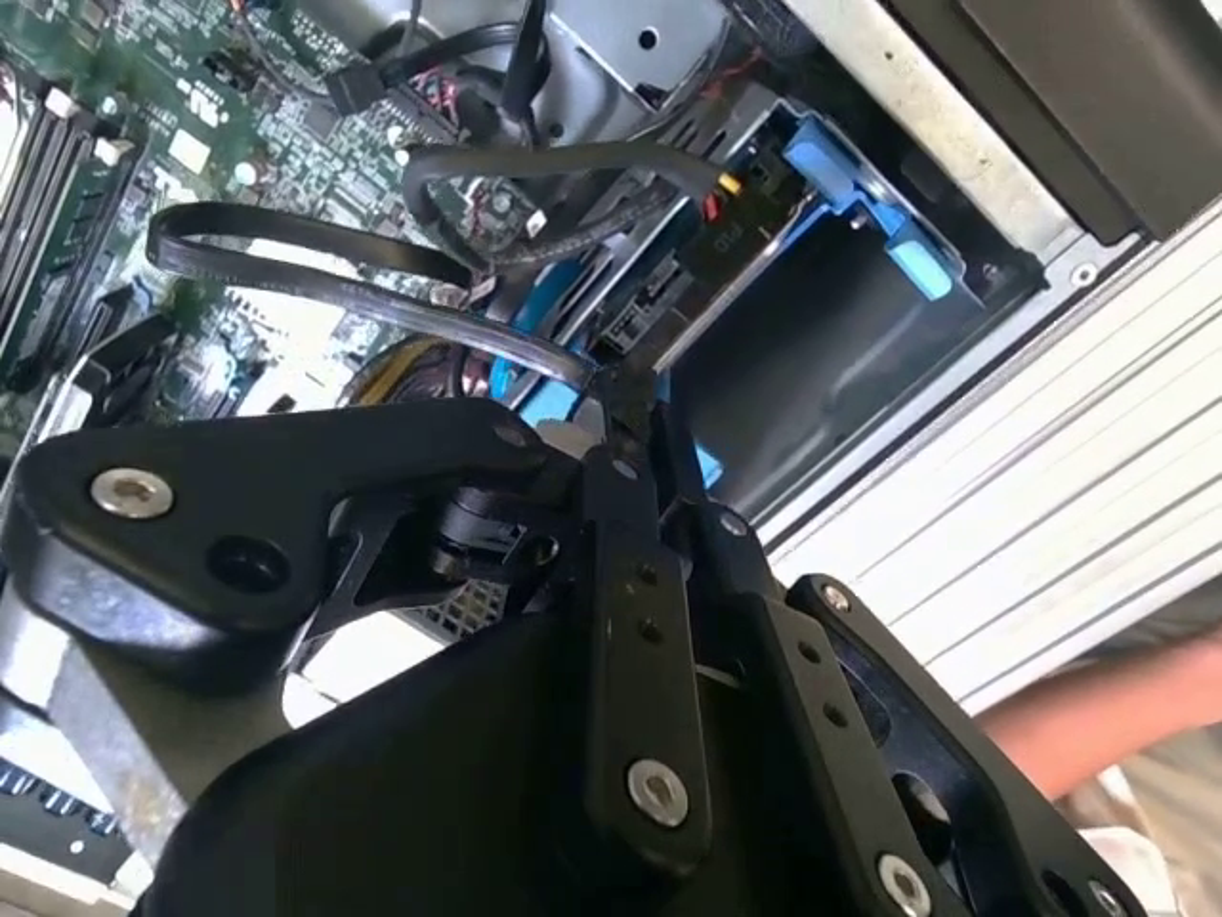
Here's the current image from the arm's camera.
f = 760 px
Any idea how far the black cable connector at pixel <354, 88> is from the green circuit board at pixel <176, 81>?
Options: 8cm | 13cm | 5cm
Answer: 8cm
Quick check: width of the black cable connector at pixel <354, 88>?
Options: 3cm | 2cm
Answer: 2cm
